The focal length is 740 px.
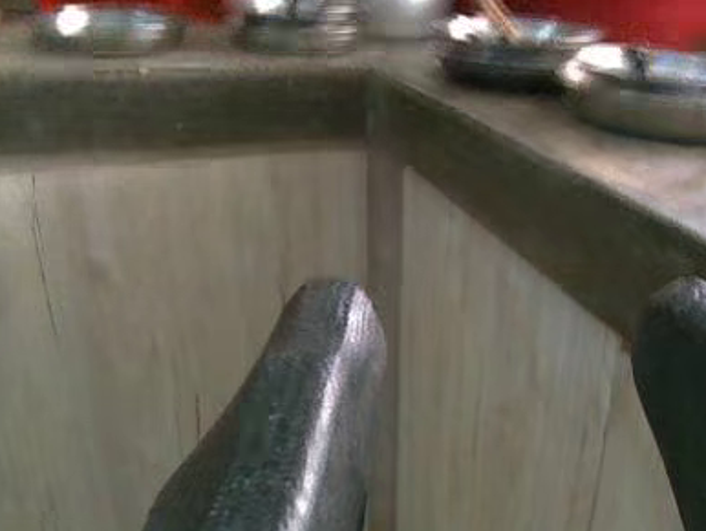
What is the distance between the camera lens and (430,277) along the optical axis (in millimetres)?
752

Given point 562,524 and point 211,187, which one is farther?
point 211,187

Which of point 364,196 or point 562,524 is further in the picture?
point 364,196

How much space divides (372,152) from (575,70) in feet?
0.971

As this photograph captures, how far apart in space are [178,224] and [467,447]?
1.223 ft

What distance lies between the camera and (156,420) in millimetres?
885

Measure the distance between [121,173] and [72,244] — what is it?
0.088 m

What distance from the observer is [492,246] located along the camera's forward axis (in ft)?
1.955

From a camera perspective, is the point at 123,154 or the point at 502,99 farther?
the point at 123,154

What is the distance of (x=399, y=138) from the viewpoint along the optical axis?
28.53 inches

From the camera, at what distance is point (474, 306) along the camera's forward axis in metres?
0.653

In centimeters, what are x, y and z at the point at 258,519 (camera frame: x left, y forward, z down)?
(0.7, 6.1, 2.0)

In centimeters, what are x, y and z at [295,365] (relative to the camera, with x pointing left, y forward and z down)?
(0.6, 7.9, 1.0)

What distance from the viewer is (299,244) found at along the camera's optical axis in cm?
84.0

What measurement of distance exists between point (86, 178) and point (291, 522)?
2.427 feet

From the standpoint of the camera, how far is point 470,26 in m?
0.744

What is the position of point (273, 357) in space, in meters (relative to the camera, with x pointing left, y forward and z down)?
(0.008, 0.081, 0.010)

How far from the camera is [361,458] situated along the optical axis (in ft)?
0.257

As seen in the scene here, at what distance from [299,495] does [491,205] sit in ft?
1.656

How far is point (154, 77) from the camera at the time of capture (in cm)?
72.9

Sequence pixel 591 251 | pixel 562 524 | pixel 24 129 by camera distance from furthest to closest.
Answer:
1. pixel 24 129
2. pixel 562 524
3. pixel 591 251

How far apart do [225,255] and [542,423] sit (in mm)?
408

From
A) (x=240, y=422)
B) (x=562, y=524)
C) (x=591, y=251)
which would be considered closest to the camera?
(x=240, y=422)
